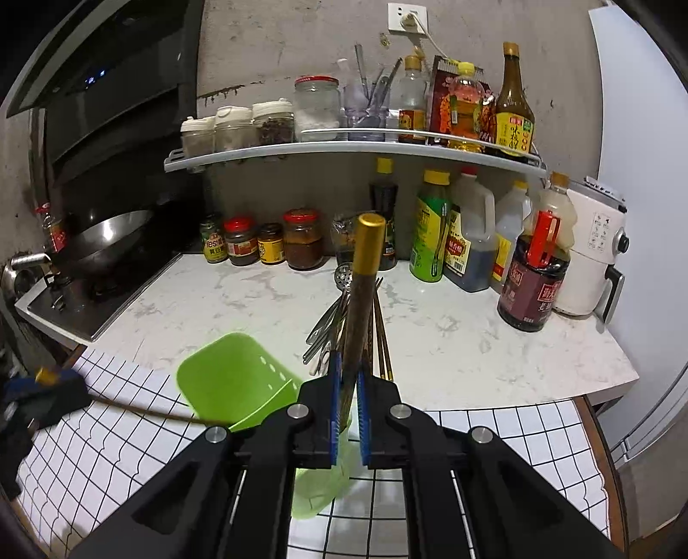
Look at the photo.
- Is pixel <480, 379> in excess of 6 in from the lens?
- Yes
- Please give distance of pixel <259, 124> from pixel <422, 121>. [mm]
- 318 mm
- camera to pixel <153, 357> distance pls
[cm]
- 35.9 cm
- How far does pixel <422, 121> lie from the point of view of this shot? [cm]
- 41.0 cm
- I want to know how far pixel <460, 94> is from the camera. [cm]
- 34.7 cm
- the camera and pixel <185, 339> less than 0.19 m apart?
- No
